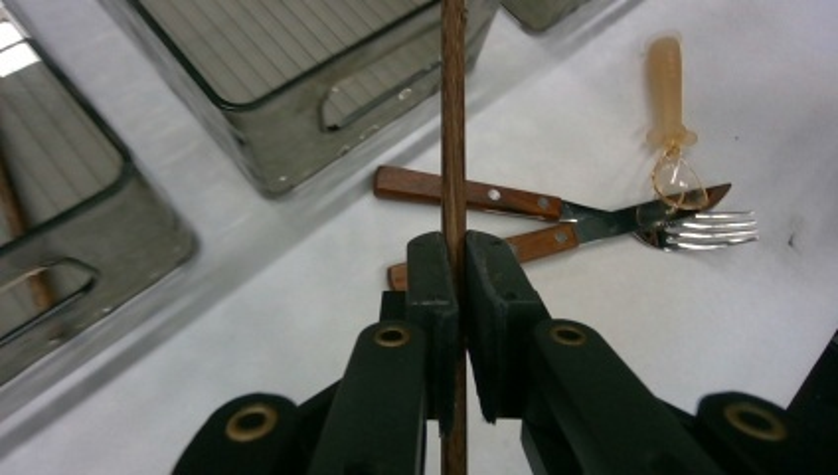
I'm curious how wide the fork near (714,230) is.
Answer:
0.019 metres.
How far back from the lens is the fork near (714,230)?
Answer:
0.244 metres.
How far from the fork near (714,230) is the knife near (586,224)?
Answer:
0.082 metres.
